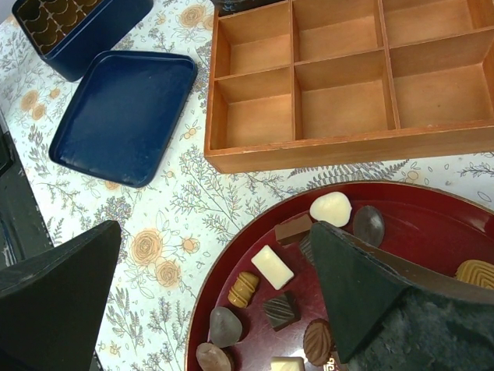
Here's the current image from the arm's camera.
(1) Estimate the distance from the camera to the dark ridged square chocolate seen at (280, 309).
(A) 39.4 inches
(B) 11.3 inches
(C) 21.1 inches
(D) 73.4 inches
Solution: (B)
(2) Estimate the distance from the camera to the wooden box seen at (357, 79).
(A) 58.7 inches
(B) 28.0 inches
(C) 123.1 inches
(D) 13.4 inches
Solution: (D)
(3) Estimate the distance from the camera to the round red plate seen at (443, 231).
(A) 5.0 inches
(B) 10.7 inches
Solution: (B)
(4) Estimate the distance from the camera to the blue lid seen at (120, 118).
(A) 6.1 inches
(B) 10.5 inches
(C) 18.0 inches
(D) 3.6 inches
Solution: (C)
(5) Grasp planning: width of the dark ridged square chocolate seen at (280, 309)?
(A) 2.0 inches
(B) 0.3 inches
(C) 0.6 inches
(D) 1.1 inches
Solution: (D)
